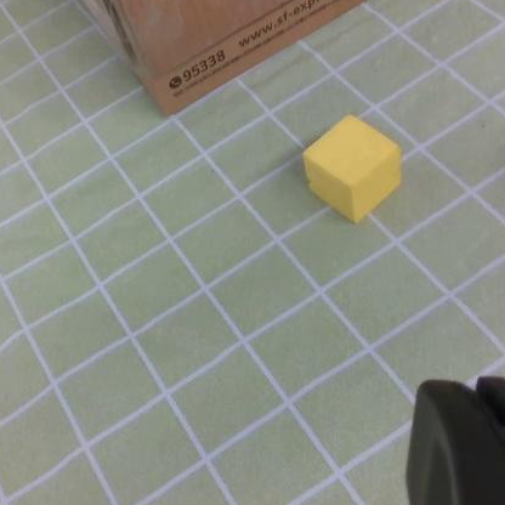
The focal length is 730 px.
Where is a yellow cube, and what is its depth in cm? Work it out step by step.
Pixel: (352, 166)
Edge pixels: (320, 197), (386, 137)
Size in pixels = √((386 - 320)² + (197 - 137)²) = 89 px
Physical size ≈ 4.9 cm
Distance from the camera = focal length · physical size / size in pixels = 730 · 4.9 / 89 = 40.2 cm
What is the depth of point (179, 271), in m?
0.415
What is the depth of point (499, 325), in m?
0.355
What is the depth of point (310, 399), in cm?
35.9
